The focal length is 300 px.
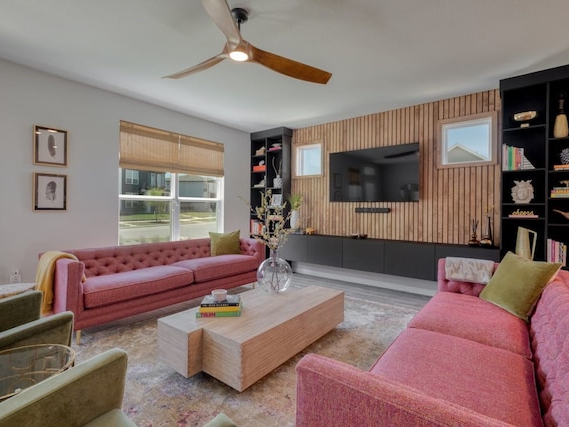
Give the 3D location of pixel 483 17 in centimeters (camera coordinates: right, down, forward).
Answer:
(153, -151, 228)

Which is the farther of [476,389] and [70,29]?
[70,29]

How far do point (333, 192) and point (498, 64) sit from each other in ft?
8.93

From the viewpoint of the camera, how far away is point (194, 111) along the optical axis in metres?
4.70

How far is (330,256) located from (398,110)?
2.45 metres

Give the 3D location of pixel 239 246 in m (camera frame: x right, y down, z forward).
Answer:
(-0.68, 0.50, 4.61)

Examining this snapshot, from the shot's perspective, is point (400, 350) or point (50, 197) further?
point (50, 197)

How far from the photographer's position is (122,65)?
320 centimetres

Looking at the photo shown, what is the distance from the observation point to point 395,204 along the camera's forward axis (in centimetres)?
454

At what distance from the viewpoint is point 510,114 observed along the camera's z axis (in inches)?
139

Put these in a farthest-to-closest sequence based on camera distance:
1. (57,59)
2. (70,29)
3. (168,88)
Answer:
(168,88), (57,59), (70,29)

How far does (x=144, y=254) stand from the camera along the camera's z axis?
381cm

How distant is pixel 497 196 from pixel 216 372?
380 centimetres

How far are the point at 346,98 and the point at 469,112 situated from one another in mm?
1599

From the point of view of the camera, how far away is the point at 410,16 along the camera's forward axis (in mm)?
2293

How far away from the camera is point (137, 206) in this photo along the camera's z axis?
4.38 meters

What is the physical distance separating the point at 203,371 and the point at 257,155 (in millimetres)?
4466

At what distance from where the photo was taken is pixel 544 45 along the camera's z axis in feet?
8.69

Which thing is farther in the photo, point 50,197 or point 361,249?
point 361,249

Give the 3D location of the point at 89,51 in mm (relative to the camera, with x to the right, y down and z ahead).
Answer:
(-1857, -1546, 2919)

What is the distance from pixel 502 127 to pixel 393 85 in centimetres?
135

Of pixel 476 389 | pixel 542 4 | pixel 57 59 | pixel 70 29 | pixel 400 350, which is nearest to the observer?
pixel 476 389

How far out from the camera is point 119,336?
2.79 m
